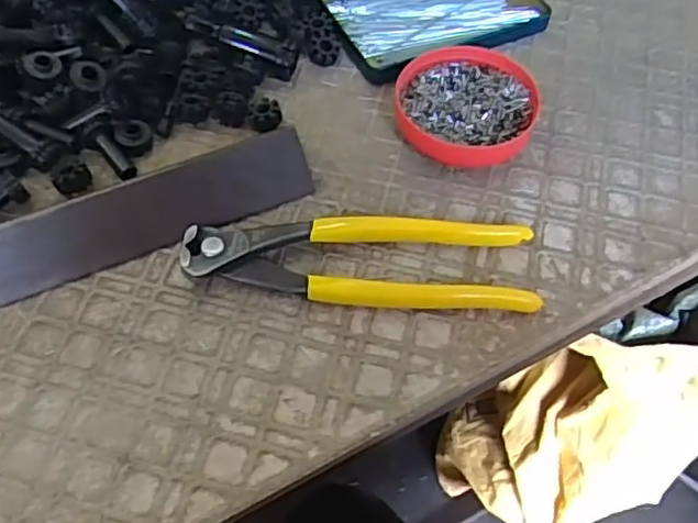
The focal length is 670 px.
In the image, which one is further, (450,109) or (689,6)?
(689,6)

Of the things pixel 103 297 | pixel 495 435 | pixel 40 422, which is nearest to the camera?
pixel 40 422

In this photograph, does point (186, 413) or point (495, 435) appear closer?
point (186, 413)

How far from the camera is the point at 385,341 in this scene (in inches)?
12.11

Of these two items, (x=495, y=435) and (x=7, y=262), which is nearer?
(x=7, y=262)

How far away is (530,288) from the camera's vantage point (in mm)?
325

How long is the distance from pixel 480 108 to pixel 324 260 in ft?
0.43

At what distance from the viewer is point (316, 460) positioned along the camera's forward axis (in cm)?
27.6

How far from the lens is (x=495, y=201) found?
1.162 ft

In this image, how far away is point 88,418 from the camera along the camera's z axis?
28.6cm

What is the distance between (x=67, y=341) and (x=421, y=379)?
0.530 feet

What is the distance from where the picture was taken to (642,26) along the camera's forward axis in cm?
44.5

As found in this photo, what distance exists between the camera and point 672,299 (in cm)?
63.0

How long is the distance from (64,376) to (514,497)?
73.1 cm

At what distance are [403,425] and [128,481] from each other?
11.5 cm

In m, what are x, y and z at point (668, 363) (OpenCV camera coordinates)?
(0.319, 0.102, 0.671)

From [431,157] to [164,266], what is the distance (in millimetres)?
155

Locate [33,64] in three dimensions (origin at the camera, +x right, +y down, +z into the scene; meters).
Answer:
(-0.172, -0.108, 0.367)

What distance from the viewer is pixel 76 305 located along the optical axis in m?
0.32

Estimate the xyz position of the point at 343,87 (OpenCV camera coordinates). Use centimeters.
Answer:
(-0.3, -10.4, 40.0)

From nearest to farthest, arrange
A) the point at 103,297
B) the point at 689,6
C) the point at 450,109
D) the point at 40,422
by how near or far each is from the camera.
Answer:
the point at 40,422 → the point at 103,297 → the point at 450,109 → the point at 689,6

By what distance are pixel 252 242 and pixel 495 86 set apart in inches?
6.74

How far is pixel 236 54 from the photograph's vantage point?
39.3 centimetres
